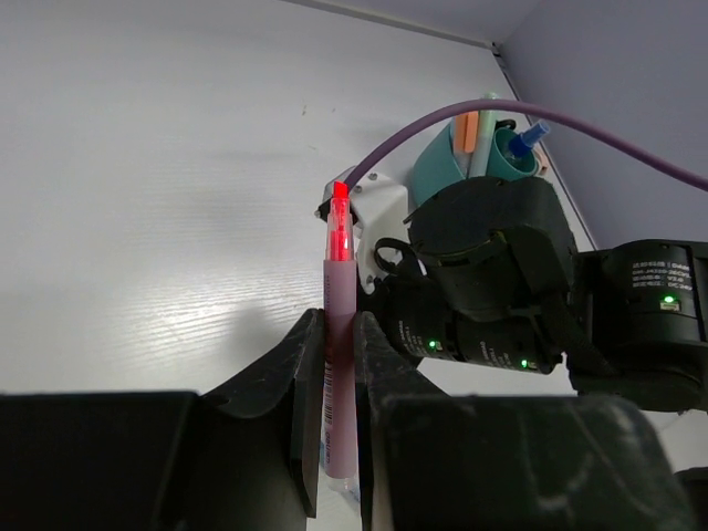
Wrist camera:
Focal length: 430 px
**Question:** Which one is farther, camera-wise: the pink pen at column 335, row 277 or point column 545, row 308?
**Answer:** point column 545, row 308

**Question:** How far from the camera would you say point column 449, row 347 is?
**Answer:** around 269 mm

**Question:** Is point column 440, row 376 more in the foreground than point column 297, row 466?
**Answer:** no

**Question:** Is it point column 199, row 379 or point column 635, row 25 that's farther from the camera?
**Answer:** point column 635, row 25

